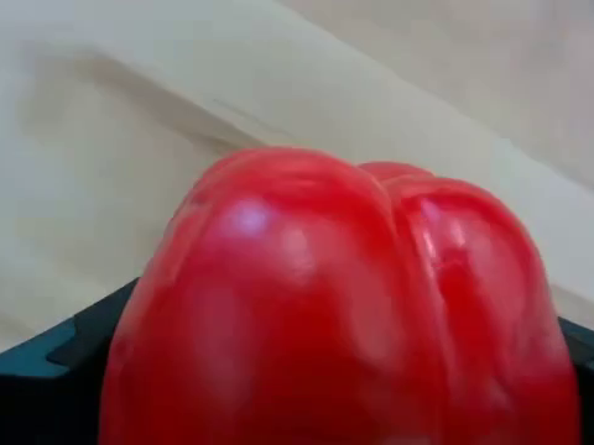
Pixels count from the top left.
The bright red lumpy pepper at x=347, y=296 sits 6 cm from the camera.
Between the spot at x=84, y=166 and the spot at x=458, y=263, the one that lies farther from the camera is the spot at x=84, y=166.
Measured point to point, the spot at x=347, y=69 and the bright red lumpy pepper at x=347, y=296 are 11 cm apart.
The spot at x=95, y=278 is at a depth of 16 cm.
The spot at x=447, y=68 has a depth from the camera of 14 cm.
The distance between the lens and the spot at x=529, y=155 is 15 cm.
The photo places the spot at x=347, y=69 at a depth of 14 cm.
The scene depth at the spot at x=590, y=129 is 15 cm.
